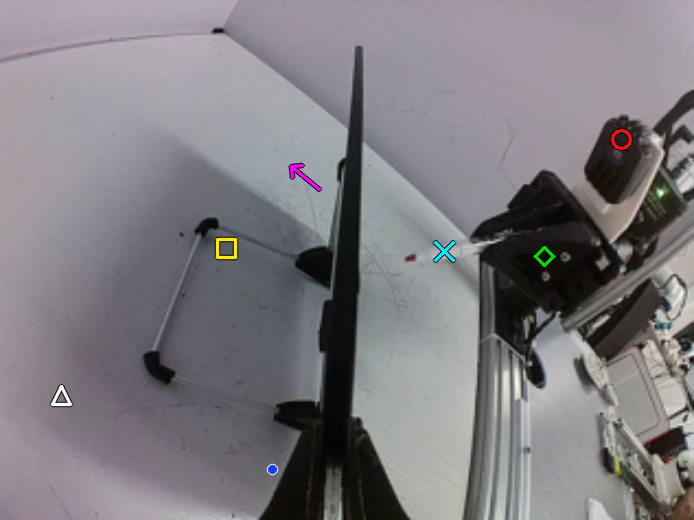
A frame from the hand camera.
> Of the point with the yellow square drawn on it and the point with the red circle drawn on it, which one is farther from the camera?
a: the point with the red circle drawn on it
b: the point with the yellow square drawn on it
b: the point with the yellow square drawn on it
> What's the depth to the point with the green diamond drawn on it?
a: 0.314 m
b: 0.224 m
b: 0.224 m
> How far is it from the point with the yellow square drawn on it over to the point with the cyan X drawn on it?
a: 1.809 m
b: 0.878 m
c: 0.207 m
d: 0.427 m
c: 0.207 m
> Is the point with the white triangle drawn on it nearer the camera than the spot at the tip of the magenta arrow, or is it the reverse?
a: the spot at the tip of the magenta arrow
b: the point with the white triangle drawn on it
b: the point with the white triangle drawn on it
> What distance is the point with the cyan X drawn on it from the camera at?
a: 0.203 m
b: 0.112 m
a: 0.203 m
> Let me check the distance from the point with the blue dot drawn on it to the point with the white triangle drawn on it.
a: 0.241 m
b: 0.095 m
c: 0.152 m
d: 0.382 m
c: 0.152 m
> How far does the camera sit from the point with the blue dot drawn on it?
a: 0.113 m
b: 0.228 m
b: 0.228 m
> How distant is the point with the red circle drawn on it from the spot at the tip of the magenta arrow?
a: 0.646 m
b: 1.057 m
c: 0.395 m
c: 0.395 m
